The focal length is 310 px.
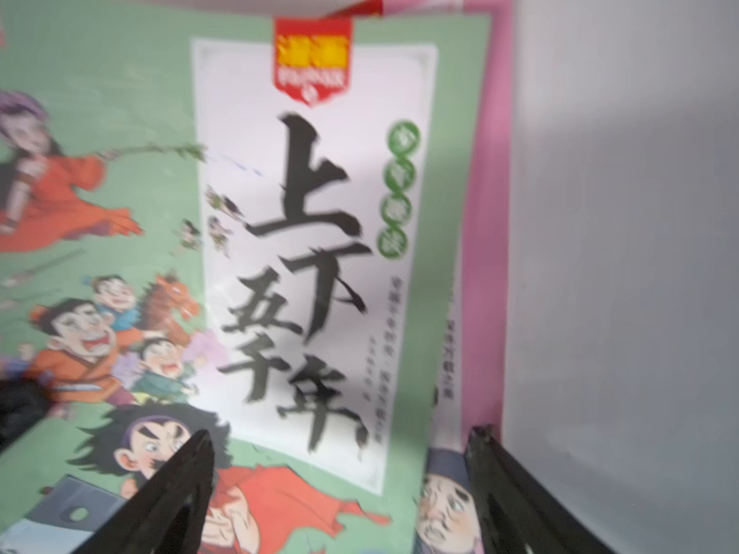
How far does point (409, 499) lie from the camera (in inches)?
4.35

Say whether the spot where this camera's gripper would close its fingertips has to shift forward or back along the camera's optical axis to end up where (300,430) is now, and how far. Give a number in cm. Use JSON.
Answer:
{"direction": "forward", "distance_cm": 2.8}

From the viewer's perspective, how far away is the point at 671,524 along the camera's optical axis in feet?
0.28

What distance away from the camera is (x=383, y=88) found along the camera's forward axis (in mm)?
90

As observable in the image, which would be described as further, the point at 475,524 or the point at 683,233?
the point at 475,524

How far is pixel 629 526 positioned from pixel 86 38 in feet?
0.69

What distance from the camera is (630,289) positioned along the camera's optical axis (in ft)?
0.27

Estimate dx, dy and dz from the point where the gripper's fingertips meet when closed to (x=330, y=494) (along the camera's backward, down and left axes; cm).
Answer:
(-2.7, 3.1, 0.6)

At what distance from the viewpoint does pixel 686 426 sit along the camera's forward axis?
0.08 m

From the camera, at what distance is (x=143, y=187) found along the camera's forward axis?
10.0cm

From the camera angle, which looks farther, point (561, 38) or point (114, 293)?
point (114, 293)

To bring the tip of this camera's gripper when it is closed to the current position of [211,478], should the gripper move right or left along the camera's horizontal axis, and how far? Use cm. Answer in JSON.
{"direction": "left", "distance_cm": 3.8}

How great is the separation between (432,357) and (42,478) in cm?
16.6

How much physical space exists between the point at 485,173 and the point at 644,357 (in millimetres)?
57

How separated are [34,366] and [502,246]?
17.5 cm

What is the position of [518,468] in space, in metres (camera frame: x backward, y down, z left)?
(-0.080, 0.043, -0.036)

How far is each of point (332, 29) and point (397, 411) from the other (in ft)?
0.37

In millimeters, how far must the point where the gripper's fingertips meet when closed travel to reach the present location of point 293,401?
33

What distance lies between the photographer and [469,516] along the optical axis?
104 mm

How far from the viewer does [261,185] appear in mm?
99

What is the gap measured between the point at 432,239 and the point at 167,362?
11.3 cm

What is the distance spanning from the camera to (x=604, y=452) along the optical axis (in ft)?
0.29

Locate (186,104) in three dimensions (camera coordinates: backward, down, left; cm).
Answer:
(-9.5, -5.3, 6.0)

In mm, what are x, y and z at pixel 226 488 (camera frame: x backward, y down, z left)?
(-131, 86, 63)

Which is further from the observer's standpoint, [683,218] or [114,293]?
[114,293]
